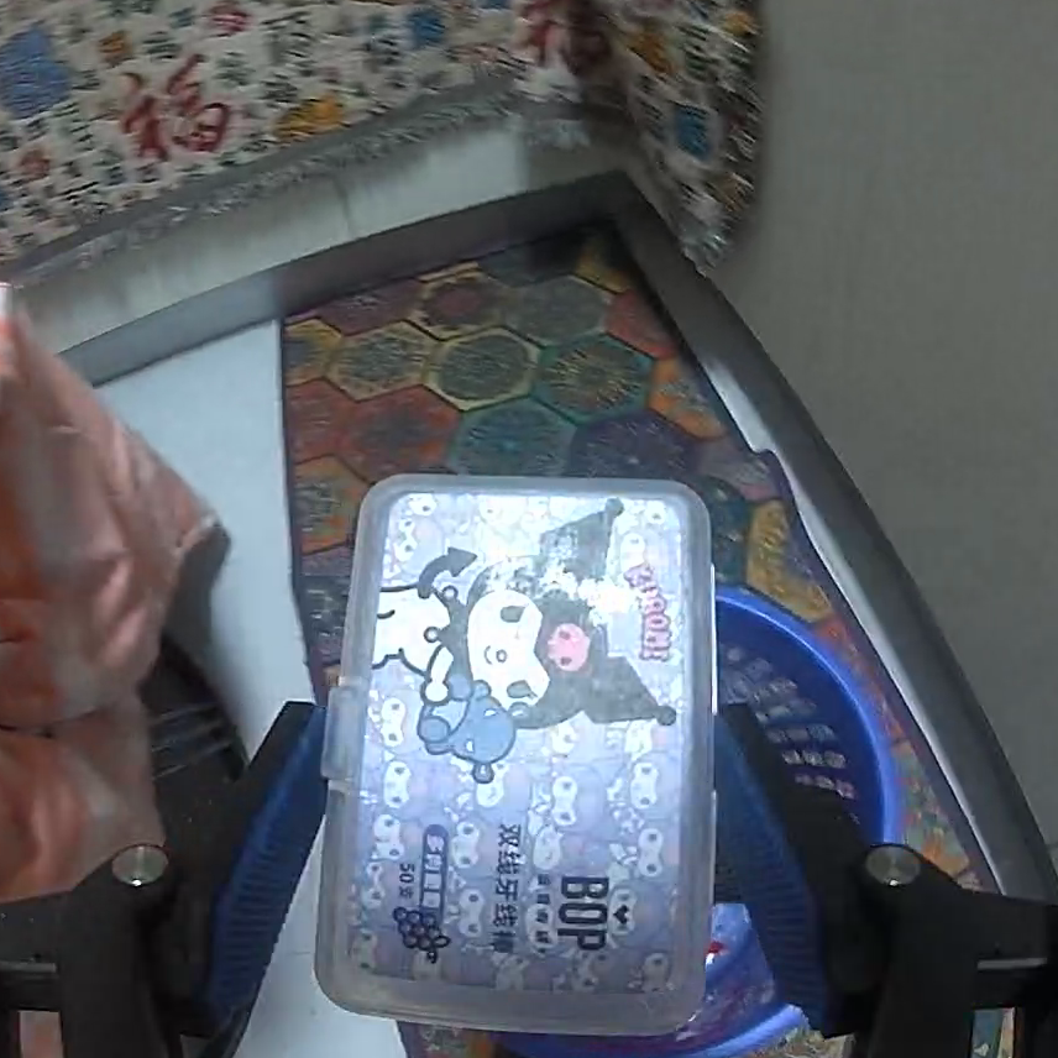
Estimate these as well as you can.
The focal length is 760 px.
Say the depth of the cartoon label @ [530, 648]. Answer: 11 centimetres
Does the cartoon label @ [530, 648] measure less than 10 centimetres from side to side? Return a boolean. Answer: True
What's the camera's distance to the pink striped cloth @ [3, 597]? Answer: 31 centimetres
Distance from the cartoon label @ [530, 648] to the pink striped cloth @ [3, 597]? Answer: 32 centimetres
